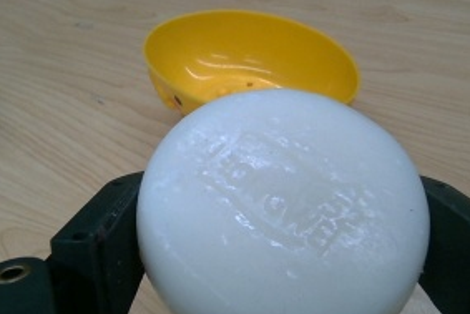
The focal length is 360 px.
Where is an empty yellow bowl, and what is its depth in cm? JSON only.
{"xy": [249, 53], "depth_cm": 21.4}
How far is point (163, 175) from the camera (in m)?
0.079
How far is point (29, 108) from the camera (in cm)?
27.6
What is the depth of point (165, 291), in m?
0.073
